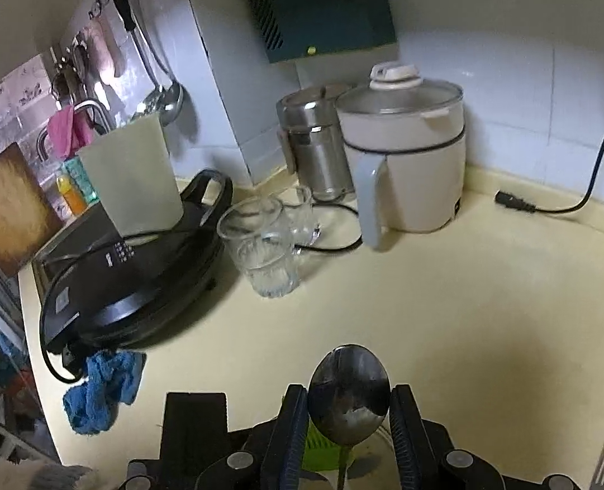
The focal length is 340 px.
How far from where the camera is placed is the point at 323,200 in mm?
584

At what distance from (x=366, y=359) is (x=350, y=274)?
32.5 cm

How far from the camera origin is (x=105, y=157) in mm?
405

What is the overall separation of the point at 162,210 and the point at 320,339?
0.959 feet

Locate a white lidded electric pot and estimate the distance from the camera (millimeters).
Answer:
[405, 152], 380 millimeters

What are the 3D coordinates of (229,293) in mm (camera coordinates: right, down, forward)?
(-101, 64, 467)

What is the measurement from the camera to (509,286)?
34.6 centimetres

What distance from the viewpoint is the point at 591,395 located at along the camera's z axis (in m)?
0.212

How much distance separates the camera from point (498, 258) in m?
0.385

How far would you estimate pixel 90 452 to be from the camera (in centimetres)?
31.3

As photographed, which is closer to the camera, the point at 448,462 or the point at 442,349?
the point at 448,462

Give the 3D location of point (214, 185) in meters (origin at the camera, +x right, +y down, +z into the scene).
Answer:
(-0.144, -0.101, 0.551)

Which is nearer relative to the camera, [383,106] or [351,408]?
[351,408]

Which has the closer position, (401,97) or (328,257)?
(401,97)

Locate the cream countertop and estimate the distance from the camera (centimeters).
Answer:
(545,319), 29.6 centimeters

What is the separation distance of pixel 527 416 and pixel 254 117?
1.914 feet

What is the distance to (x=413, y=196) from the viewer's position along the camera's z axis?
42.0 cm

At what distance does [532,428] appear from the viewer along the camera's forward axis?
0.215 m

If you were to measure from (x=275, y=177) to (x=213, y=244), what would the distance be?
9.19 inches

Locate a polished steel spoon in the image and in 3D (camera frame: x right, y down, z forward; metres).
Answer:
(348, 395), at (0.015, 0.049, 0.104)
